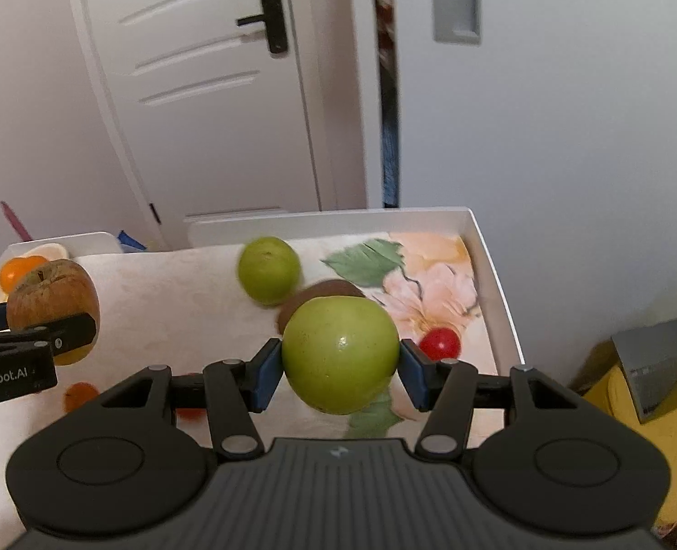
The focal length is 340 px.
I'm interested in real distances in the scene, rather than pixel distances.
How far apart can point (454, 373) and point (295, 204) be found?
51.04 inches

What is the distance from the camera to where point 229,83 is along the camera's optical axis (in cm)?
97.0

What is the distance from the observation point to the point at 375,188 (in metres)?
0.36

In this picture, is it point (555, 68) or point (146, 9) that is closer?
point (555, 68)

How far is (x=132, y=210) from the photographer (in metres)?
1.29

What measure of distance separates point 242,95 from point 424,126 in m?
0.93

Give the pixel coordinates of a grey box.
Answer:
(656, 372)

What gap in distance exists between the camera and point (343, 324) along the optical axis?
0.394ft

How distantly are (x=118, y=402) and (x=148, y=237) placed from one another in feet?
5.25

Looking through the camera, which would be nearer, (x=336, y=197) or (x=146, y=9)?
(x=146, y=9)

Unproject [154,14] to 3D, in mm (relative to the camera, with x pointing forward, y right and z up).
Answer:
(759, -624, 874)

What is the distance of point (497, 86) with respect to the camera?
26.6 centimetres

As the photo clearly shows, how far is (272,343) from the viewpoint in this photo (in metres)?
0.13

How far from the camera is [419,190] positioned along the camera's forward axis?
36.0cm

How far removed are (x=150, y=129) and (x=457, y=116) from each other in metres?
1.23

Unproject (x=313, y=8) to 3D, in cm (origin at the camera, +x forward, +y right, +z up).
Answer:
(78.7, -7.7, 80.2)

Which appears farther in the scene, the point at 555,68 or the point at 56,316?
the point at 555,68

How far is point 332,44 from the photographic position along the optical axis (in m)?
0.87
